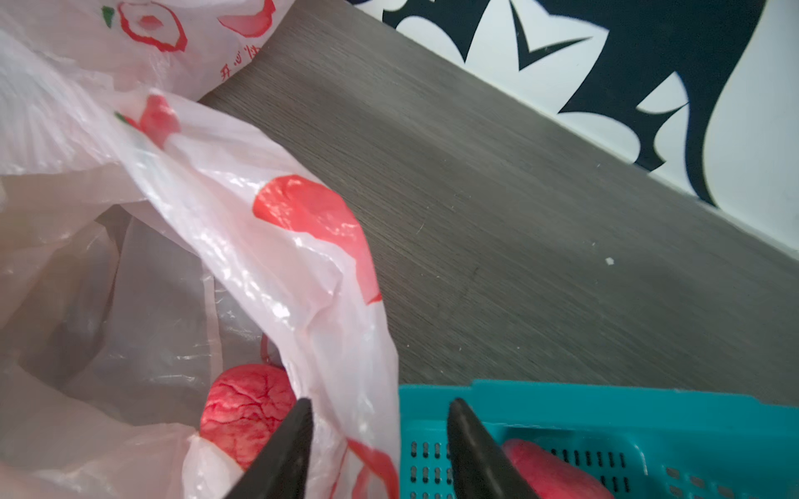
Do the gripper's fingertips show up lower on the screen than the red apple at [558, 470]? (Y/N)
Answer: N
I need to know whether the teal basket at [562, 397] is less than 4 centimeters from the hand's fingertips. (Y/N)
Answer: N
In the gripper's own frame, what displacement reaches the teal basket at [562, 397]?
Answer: right: 8.1 centimeters; down: 2.9 centimeters; forward: 2.8 centimeters
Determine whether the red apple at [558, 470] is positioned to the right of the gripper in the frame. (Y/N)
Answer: Y
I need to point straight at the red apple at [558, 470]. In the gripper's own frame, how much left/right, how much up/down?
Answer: right: 10.2 centimeters; down: 9.9 centimeters
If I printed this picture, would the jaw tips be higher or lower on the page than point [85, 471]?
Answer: higher
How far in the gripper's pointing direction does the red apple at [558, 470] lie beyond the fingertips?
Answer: 3.4 centimeters
